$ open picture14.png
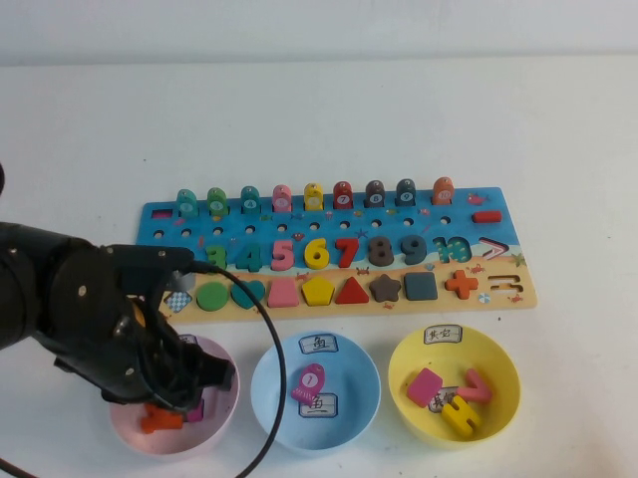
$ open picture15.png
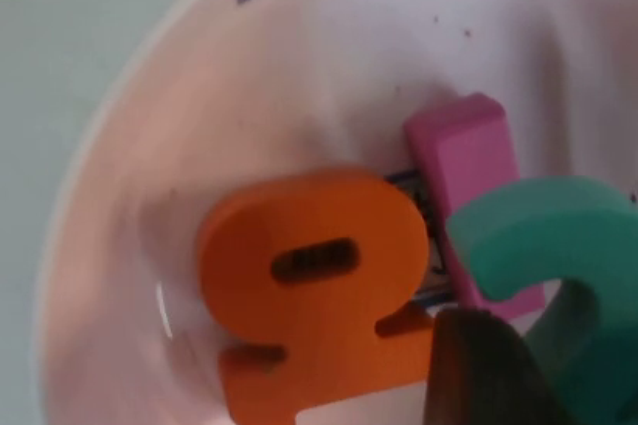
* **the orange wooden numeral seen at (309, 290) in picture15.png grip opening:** 0.034 m
